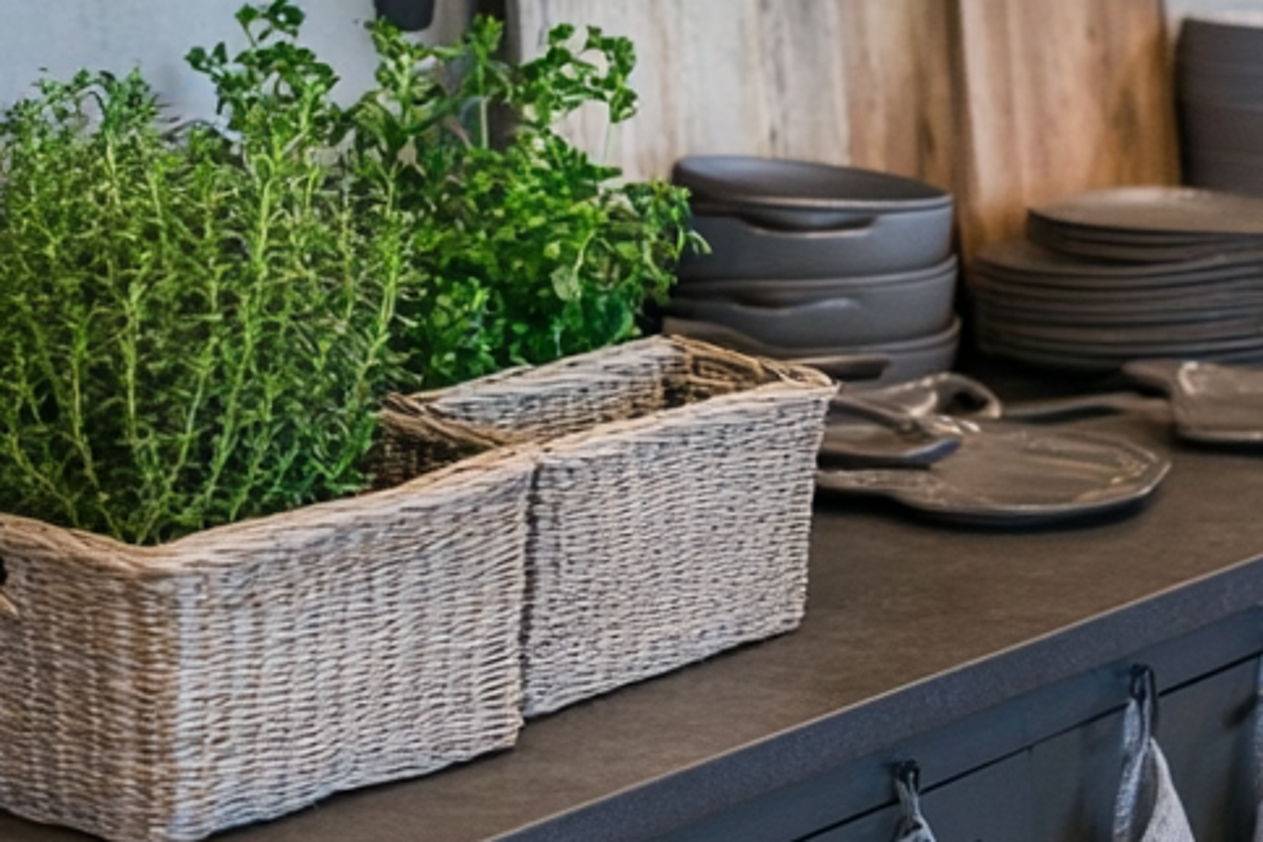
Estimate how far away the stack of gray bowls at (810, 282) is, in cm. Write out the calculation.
Endpoints: (671, 287), (957, 286)
True size ≈ 21.7 cm
Size in pixels = sqrt((957 - 671)^2 + (287 - 286)^2) = 286 px
Focal length ≈ 3430 px
Depth = focal length * true size / size in pixels = 3430 * 21.7 / 286 = 260.2 cm
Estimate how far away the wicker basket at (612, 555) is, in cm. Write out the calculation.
Endpoints: (390, 403), (797, 622)
True size ≈ 26.7 cm
Size in pixels = sqrt((797 - 390)^2 + (622 - 403)^2) = 462 px
Depth = focal length * true size / size in pixels = 3430 * 26.7 / 462 = 198.2 cm
